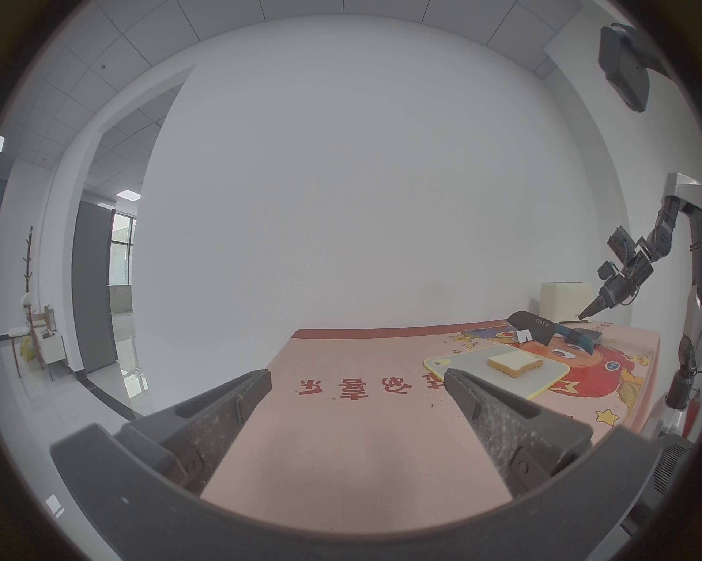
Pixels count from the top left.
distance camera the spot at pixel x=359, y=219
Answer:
63.3 cm
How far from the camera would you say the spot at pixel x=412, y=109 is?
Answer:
64.2 cm
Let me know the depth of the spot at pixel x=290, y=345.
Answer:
46.0 cm
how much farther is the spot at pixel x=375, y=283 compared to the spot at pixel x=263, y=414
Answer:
43.9 cm
